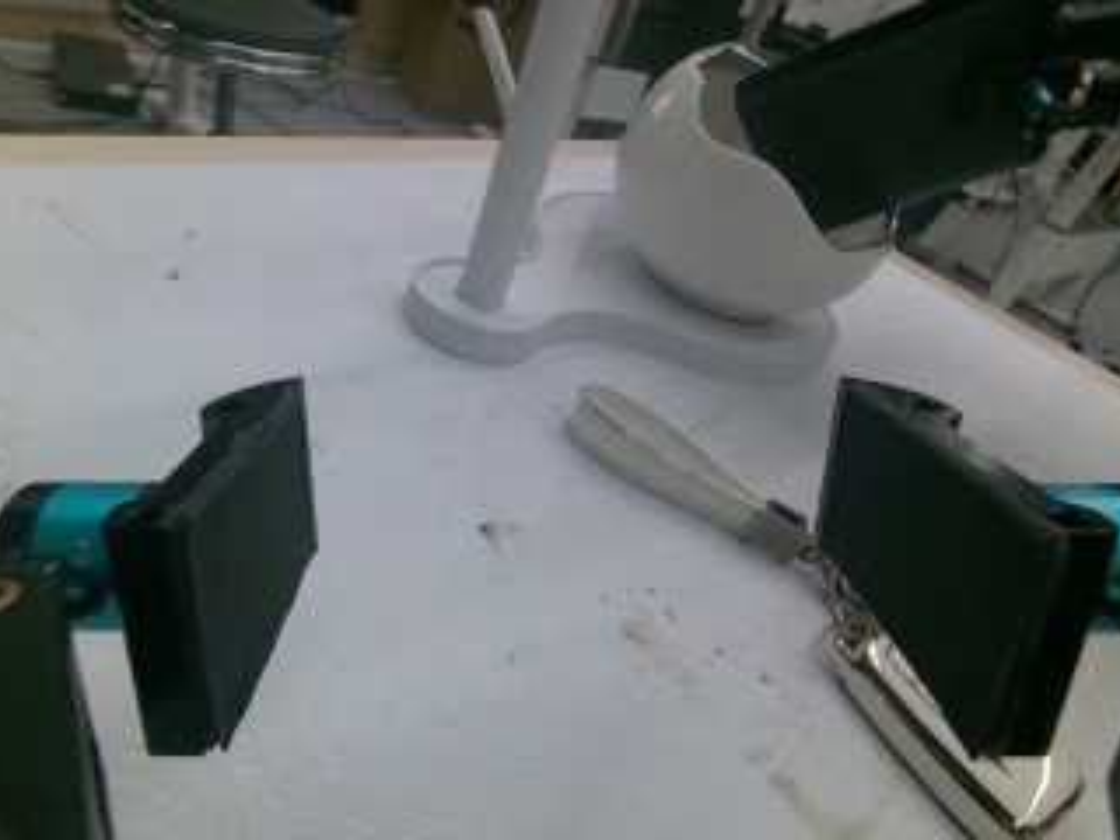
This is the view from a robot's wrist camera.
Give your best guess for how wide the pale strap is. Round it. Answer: Close to 2 cm.
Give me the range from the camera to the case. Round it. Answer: 32 cm.
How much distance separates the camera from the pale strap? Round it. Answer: About 26 cm.
